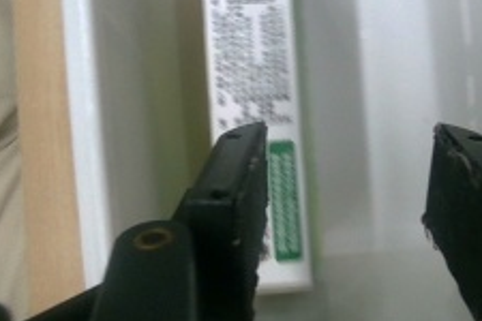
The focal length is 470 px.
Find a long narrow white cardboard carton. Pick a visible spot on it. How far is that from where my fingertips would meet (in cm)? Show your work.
Where the fingertips would meet: at (340, 167), depth ≈ 11.2 cm
Long narrow white cardboard carton: at (251, 65), depth ≈ 14.0 cm
Ahead = object depth - fingertip depth = 14.0 - 11.2 = 2.8 cm
Right of the fingertips ≈ -2.4 cm
Down from the fingertips ≈ -2.9 cm
Total distance = √(ahead² + right² + down²) = √(2.8² + (-2.4)² + (-2.9)²) = 4.7 cm
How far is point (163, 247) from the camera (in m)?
0.069
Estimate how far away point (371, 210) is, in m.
0.237
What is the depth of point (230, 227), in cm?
7.6
